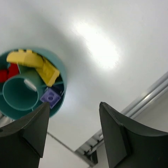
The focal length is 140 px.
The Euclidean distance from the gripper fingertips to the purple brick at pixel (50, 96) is 14.8 cm.
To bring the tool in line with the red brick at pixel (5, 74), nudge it left.
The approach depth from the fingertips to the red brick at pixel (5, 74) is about 12.2 cm.
